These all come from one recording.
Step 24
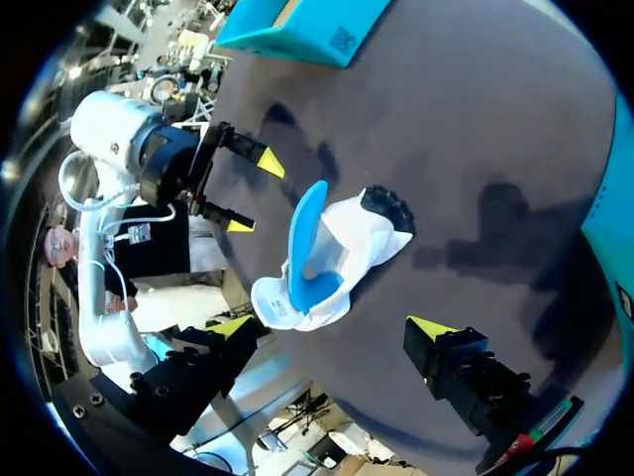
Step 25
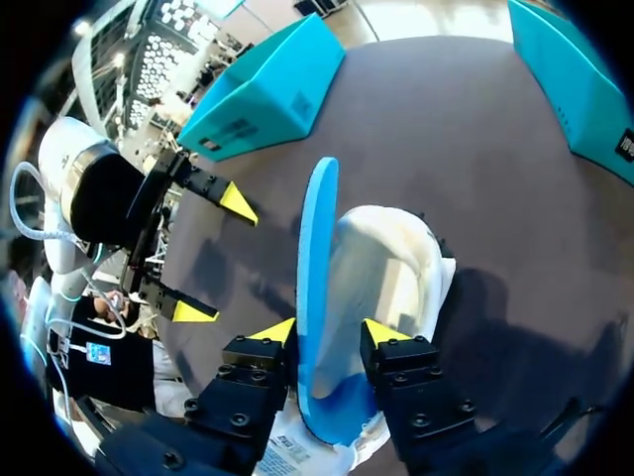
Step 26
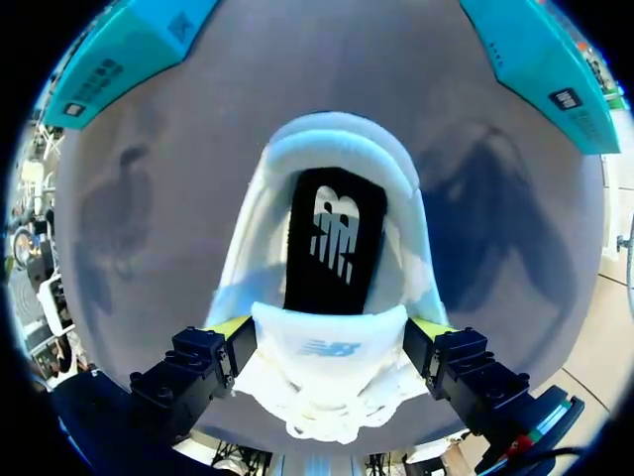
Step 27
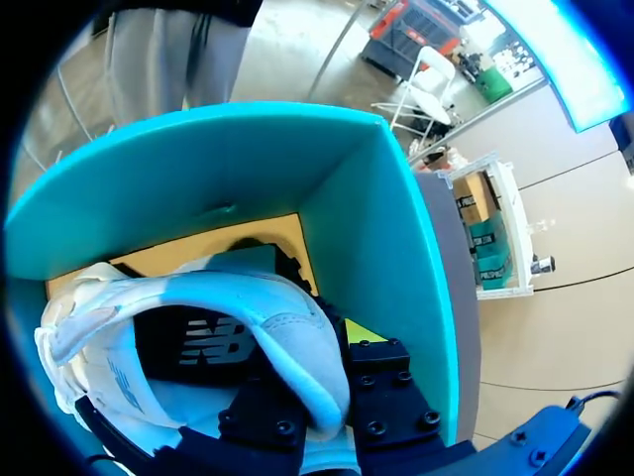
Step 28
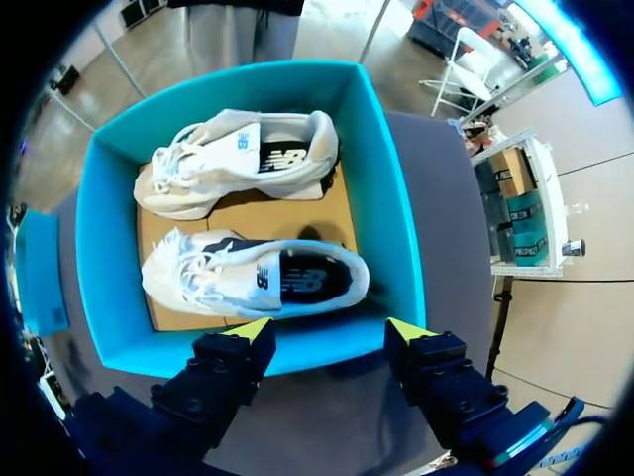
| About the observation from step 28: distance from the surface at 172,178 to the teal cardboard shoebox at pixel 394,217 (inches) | 9.6 |
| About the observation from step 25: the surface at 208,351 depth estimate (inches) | 13.2 |
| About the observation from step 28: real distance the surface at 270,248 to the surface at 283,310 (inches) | 2.2 |
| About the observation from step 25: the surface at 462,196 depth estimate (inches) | 7.1 |
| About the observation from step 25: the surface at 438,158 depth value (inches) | 7.9 |
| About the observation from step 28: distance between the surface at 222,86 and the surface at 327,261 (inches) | 9.0 |
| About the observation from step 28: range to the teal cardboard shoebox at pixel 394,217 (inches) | 7.4 |
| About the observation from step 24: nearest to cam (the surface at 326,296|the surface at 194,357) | surface at 194,357 |
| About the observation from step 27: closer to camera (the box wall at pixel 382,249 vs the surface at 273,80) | box wall at pixel 382,249 |
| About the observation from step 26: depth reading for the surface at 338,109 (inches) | 6.1 |
